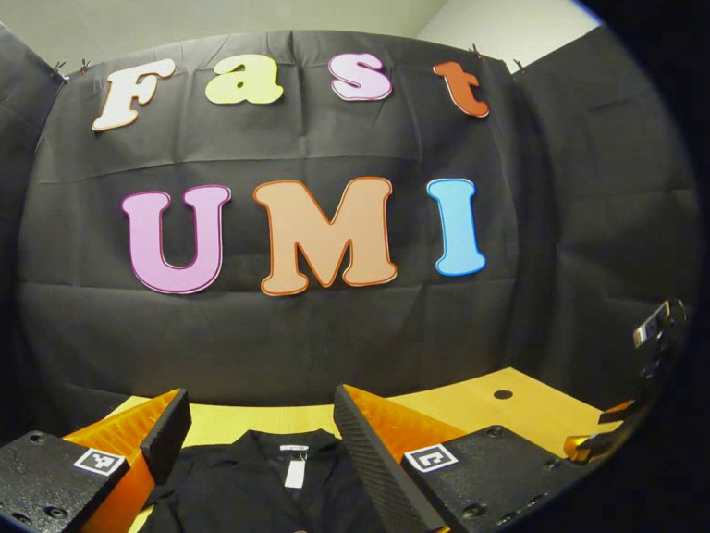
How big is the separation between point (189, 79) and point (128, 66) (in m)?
0.306

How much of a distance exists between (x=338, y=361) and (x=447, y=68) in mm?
1065

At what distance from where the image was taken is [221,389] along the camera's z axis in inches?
23.94

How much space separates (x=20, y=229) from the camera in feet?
1.402

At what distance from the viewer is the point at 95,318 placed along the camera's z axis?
0.517 meters

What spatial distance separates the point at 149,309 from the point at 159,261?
0.140 meters

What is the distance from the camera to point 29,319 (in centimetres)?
43.0

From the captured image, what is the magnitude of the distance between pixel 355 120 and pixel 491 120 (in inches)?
17.89

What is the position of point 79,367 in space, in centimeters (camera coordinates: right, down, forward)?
(-70.6, 34.8, 48.7)

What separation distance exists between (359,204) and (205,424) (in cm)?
66.4

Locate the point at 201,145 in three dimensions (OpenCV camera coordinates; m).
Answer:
(-0.365, -0.349, 0.602)

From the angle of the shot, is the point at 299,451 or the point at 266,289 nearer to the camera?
the point at 299,451

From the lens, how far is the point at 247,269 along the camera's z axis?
2.066 ft

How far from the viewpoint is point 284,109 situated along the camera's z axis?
0.646 m

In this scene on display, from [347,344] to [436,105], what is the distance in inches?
30.74

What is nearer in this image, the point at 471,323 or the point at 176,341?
the point at 176,341

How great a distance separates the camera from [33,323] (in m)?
0.436

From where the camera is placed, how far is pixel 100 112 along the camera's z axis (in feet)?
1.710

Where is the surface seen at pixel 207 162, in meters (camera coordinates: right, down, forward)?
(-0.345, -0.292, 0.603)

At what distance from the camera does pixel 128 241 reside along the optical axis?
56.5cm

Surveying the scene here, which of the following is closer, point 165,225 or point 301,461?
point 301,461
